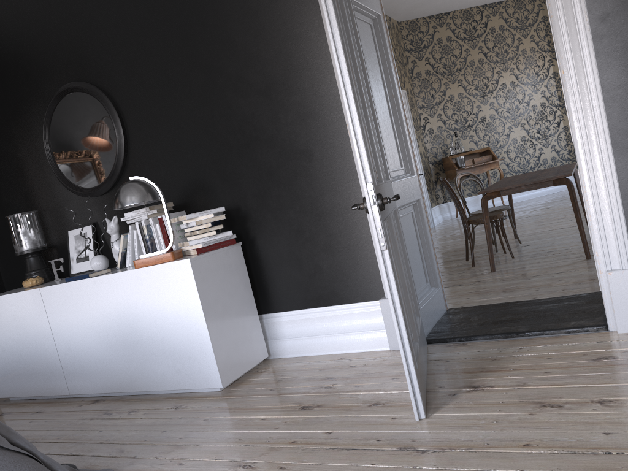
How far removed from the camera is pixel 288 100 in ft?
11.7

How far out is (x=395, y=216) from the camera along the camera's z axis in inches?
128

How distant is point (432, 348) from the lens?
3365mm

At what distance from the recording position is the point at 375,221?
7.67ft

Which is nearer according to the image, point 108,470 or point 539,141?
point 108,470

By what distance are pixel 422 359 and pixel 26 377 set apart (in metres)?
3.23

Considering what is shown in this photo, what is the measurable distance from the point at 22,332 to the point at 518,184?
14.2 feet

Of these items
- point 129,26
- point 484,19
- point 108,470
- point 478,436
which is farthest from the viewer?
point 484,19

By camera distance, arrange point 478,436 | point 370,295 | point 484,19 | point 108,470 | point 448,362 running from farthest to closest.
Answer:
point 484,19, point 370,295, point 448,362, point 108,470, point 478,436

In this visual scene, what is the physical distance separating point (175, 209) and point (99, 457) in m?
1.90

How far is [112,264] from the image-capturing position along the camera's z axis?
15.0 feet

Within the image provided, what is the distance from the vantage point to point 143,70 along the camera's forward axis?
4.04m

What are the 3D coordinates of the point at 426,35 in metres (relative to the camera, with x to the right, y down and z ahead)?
(2.17, -4.05, 10.47)

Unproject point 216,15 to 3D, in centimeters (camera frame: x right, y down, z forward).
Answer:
(-66, -156, 367)

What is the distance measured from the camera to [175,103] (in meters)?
3.96

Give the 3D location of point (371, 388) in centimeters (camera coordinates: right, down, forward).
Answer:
(31, 77, 294)

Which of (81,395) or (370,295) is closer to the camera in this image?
(370,295)

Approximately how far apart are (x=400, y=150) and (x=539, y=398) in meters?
2.03

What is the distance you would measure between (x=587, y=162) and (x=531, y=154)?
867 centimetres

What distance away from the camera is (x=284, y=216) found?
12.2ft

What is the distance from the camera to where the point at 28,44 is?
4521mm

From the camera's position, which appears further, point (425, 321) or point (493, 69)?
point (493, 69)

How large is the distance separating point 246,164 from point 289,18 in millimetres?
990
